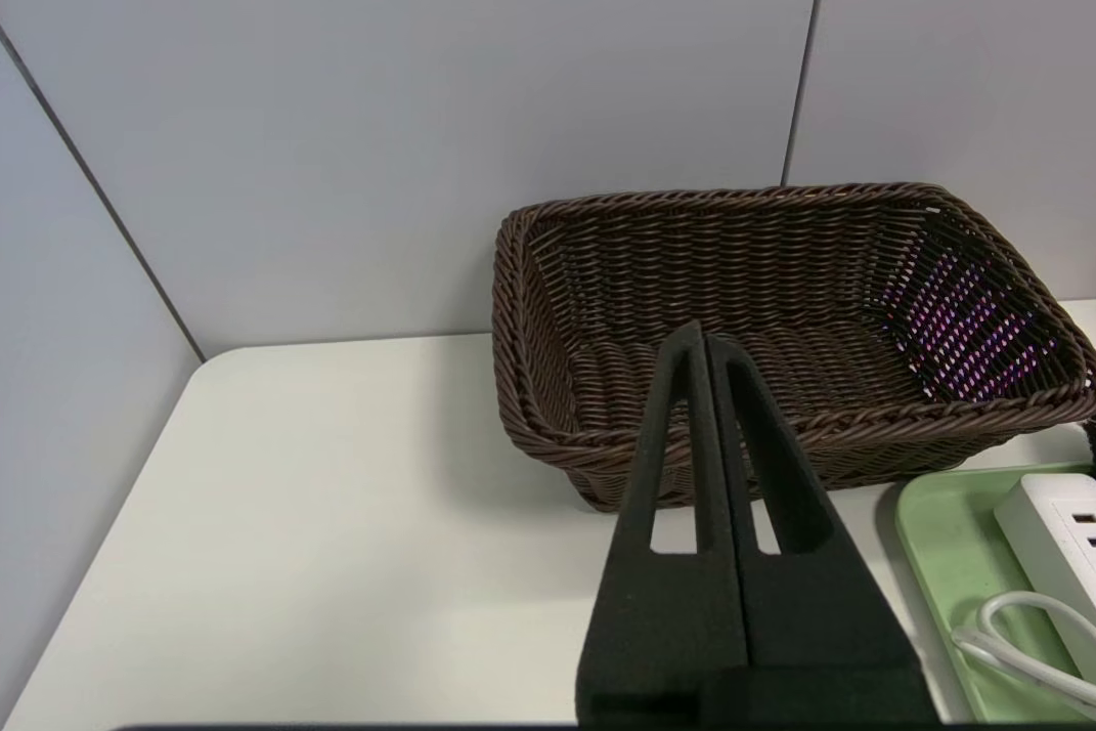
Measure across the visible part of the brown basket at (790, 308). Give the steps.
Real span ≈ 29.9 cm
Opposite edges: (494, 364), (1061, 308)
Span in the image = √((1061 − 494)² + (364 − 308)²) = 570 px
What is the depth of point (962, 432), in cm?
30.1
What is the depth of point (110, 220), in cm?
38.3
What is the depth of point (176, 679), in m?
0.305
